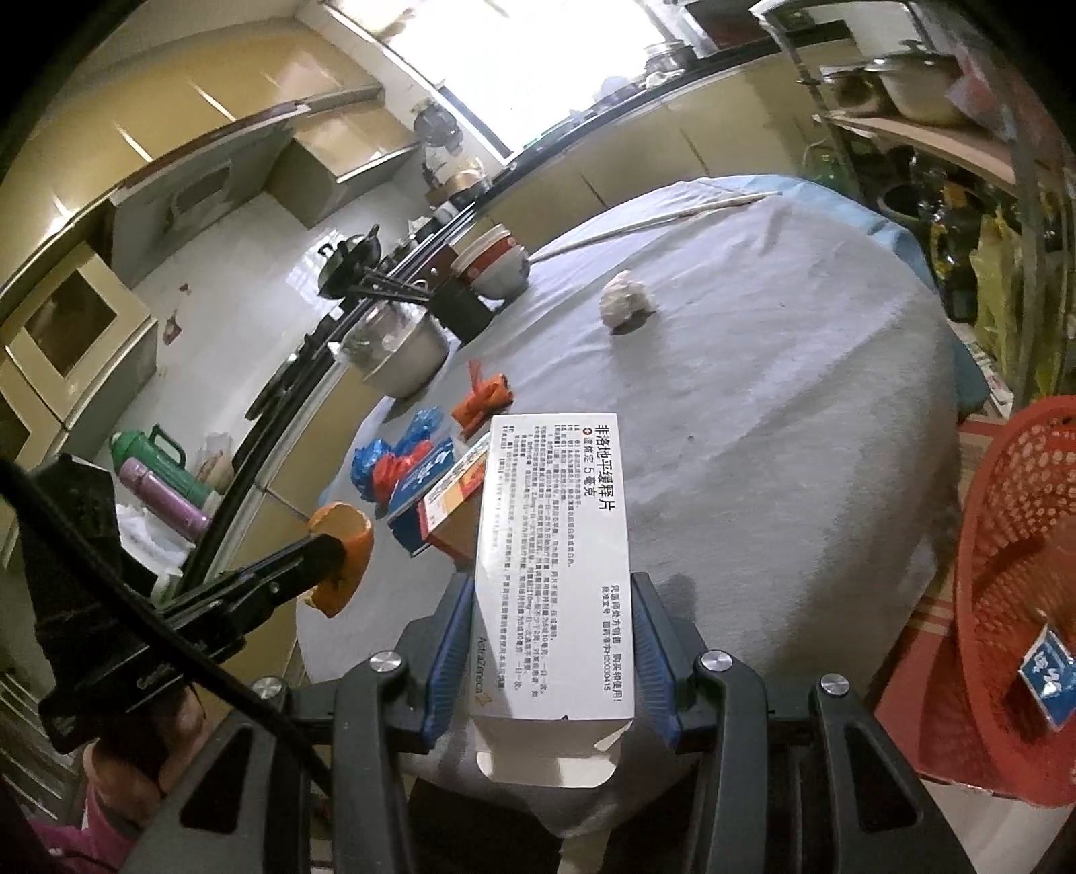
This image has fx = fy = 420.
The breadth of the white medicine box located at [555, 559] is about 4.4 centimeters.
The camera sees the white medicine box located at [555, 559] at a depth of 11.8 centimeters.
